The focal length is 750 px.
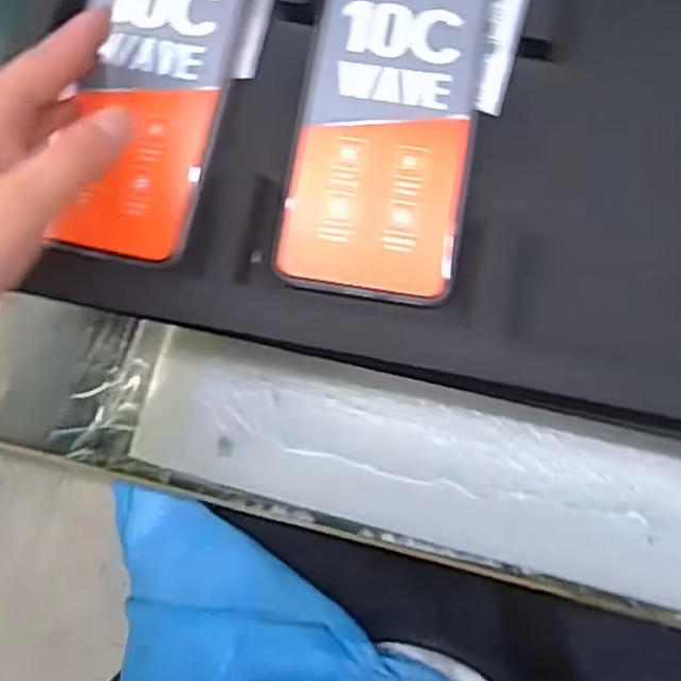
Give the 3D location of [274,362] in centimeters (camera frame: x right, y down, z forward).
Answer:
(-3.4, 0.9, 42.0)

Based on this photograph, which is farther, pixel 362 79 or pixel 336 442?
pixel 336 442

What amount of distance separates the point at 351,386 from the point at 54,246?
16.4cm

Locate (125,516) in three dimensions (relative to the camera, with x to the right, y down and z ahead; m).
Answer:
(-0.150, 0.118, 0.585)

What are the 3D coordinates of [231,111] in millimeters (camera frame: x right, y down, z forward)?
(-51, -109, 345)

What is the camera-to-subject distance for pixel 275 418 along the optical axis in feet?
1.376

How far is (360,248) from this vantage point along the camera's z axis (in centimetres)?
32.7

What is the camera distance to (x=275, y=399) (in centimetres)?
41.9

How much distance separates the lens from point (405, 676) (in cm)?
45.5

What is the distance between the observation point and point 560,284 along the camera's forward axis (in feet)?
1.112

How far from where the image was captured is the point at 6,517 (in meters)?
1.121

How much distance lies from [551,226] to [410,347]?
8.7 cm

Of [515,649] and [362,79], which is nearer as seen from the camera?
[362,79]

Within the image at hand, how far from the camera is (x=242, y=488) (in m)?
0.420

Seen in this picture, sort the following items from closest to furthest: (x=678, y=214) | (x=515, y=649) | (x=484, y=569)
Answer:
(x=678, y=214), (x=484, y=569), (x=515, y=649)

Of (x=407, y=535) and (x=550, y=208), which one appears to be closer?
(x=550, y=208)

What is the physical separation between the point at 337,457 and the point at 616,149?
0.698 ft

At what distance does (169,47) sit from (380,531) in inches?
10.39

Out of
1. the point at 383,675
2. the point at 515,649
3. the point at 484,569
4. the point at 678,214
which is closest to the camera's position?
the point at 678,214

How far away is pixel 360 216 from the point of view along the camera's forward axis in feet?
1.072

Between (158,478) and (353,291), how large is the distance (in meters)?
0.163

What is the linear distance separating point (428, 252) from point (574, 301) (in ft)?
0.240

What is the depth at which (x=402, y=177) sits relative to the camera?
1.061 feet
